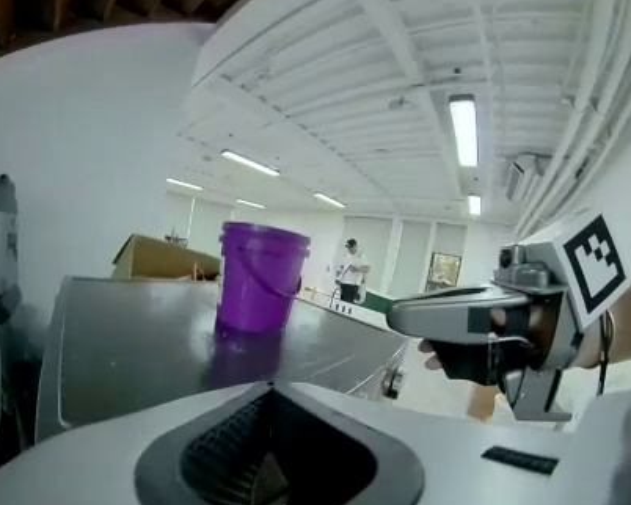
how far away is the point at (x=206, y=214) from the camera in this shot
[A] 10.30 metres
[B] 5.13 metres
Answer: B
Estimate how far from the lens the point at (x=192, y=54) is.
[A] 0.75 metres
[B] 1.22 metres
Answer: B
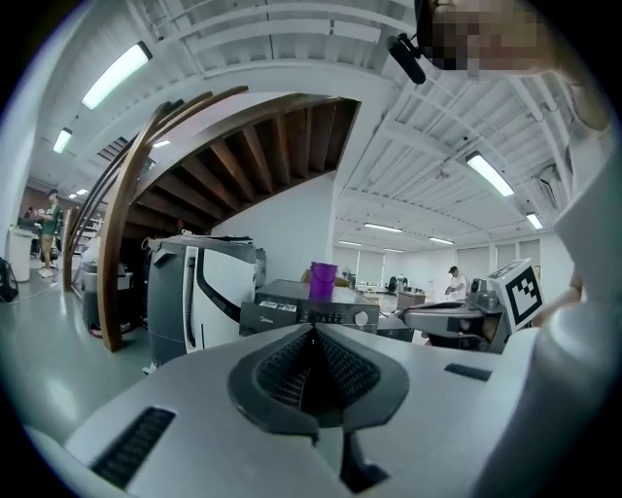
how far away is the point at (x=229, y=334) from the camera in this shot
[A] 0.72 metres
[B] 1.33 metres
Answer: A
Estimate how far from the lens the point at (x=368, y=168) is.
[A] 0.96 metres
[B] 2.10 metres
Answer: B
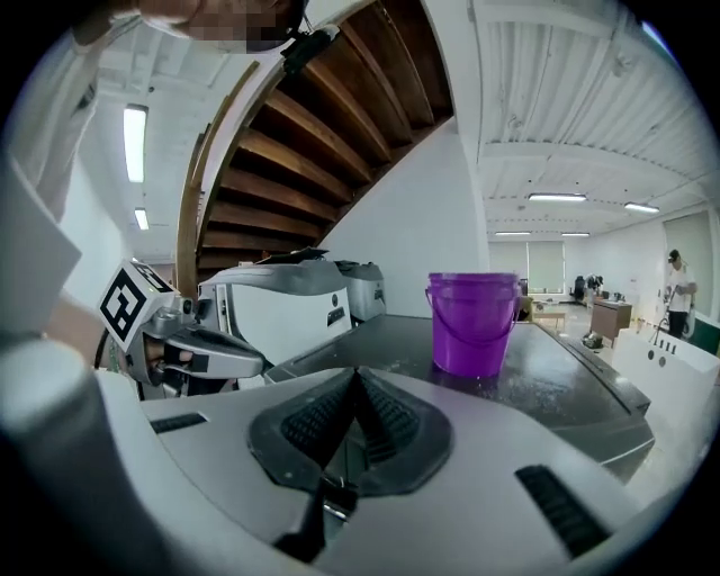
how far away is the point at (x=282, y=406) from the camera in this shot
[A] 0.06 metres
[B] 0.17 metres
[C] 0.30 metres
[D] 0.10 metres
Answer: A
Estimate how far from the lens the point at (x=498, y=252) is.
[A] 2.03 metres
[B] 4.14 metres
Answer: B
